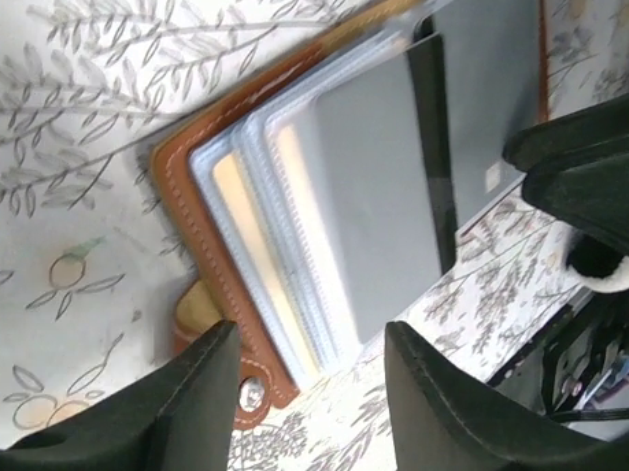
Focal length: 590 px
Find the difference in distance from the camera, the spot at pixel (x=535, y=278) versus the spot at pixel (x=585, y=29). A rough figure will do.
The gap is 5 centimetres.
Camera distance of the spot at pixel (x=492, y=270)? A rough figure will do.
That's 27 centimetres.
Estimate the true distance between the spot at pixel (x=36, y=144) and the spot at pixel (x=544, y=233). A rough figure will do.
approx 24 centimetres
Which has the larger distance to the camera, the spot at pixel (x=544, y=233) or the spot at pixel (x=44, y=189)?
Probably the spot at pixel (x=544, y=233).
